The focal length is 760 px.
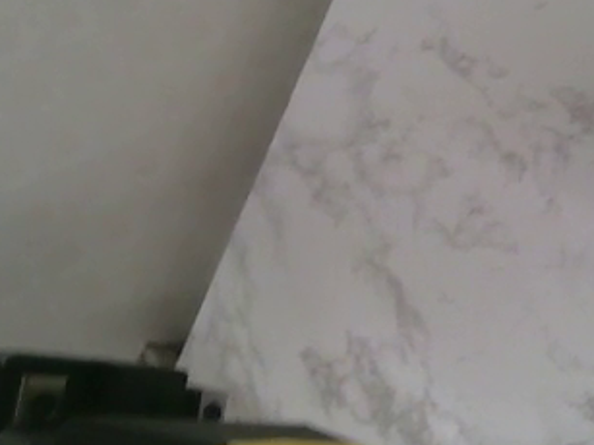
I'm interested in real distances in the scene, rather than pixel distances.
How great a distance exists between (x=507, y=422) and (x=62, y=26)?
46.9cm

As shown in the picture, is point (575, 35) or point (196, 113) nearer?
point (575, 35)

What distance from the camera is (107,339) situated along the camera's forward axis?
2.566 ft

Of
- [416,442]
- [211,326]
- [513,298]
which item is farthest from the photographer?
[211,326]

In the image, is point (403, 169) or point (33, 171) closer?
point (403, 169)

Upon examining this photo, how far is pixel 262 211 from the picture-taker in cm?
70.5

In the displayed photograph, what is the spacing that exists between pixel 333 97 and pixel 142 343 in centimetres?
33.2

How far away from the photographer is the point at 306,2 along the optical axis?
752 mm

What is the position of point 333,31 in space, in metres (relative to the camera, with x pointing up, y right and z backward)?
(0.171, 0.034, -0.678)

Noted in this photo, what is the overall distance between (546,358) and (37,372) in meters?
0.33

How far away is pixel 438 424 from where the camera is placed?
0.49 m

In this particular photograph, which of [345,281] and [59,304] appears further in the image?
[59,304]

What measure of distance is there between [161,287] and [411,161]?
335 millimetres

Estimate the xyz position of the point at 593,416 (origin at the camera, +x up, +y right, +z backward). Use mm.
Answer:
(-108, 163, -402)

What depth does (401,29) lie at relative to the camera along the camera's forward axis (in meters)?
0.60

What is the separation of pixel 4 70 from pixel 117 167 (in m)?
0.13

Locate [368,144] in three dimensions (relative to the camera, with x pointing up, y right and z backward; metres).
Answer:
(0.063, 0.058, -0.604)

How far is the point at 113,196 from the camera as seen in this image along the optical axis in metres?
0.73

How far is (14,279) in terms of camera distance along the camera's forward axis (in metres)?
0.71

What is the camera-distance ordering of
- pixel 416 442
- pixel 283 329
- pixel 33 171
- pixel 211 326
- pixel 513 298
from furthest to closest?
pixel 211 326 → pixel 33 171 → pixel 283 329 → pixel 416 442 → pixel 513 298

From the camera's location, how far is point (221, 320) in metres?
0.72

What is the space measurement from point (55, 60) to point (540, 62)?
0.40 metres

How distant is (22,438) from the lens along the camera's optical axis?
16.0cm
